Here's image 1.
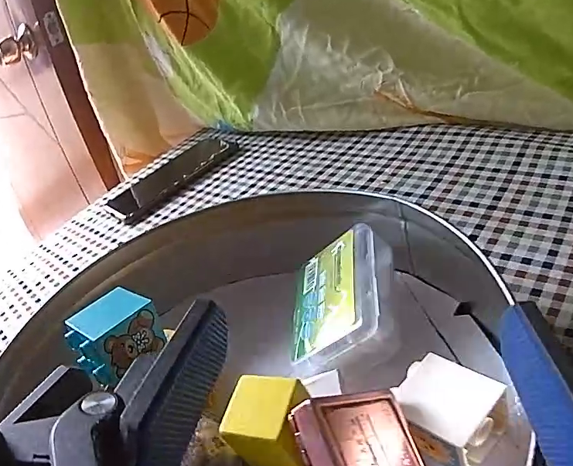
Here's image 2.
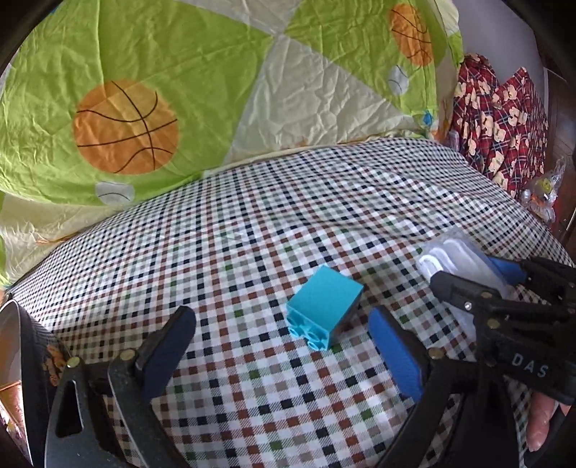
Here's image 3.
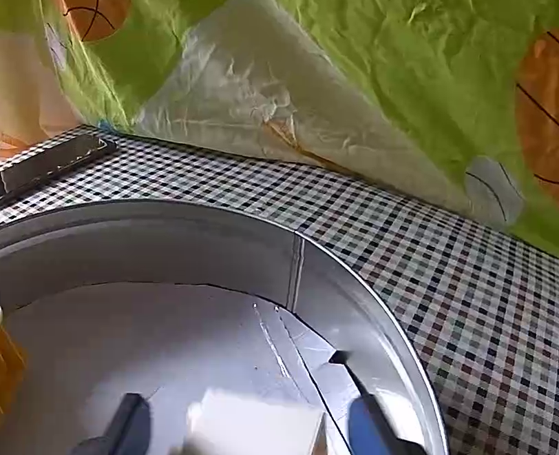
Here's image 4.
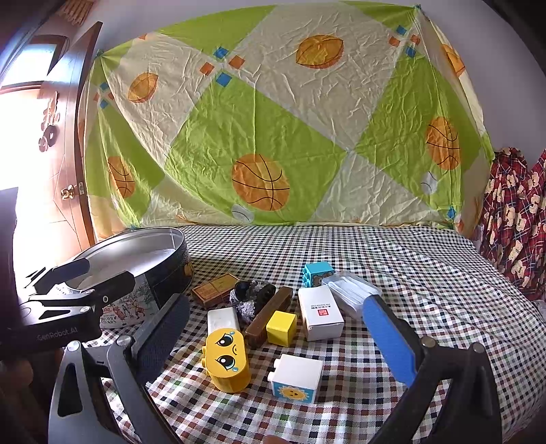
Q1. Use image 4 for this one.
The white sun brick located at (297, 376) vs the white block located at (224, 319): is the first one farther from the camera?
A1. no

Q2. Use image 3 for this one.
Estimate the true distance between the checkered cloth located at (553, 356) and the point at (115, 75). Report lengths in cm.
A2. 48.1 cm

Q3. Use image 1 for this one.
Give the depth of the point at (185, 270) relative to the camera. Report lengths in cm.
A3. 30.8 cm

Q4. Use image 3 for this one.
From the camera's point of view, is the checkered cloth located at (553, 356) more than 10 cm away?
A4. yes

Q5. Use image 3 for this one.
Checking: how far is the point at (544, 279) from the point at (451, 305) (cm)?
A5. 11.2 cm

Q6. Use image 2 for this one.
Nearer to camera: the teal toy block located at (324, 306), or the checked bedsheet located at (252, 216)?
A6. the teal toy block

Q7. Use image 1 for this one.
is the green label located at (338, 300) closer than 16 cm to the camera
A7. no

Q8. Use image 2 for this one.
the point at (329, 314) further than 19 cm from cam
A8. no

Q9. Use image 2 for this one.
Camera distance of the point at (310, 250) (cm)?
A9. 19.1 cm

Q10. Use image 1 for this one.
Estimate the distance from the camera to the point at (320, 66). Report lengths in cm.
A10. 44.4 cm

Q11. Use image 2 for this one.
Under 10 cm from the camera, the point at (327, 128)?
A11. no

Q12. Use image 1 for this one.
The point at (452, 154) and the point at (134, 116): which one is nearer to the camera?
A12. the point at (452, 154)

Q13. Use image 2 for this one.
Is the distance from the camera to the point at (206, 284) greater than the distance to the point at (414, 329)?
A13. yes

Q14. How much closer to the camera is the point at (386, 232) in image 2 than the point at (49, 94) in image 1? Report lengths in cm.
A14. 52.4 cm

